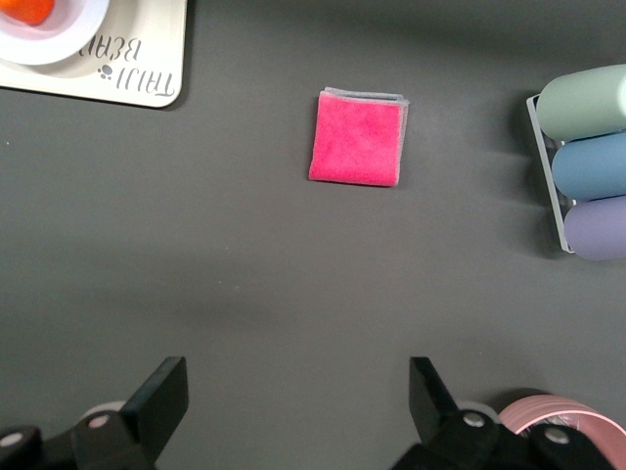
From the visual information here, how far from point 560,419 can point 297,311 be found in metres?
0.417

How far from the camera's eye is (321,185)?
1.740ft

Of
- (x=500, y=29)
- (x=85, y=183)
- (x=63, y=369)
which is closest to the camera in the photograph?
(x=500, y=29)

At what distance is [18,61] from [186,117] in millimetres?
235

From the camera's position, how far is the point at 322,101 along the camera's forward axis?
0.490 meters

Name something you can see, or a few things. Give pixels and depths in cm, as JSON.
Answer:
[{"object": "tray", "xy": [128, 70], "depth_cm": 50.7}, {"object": "pink cloth", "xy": [358, 138], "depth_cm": 50.1}]

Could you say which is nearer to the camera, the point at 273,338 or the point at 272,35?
the point at 272,35

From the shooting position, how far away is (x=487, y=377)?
1.885 feet

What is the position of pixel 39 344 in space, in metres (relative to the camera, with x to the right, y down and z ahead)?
(-0.424, 0.165, 0.574)

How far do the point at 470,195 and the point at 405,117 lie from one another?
0.466 ft

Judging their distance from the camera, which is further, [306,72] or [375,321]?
[375,321]

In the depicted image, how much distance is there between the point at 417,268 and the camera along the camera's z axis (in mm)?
548

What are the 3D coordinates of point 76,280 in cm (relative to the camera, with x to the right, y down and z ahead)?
(-35.5, 6.5, 55.6)

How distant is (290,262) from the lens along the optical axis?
55.1cm

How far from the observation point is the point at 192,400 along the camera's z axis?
59.1cm

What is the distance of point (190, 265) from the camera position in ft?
1.817

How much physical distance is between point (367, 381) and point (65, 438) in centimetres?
52.4

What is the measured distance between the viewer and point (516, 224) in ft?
1.752
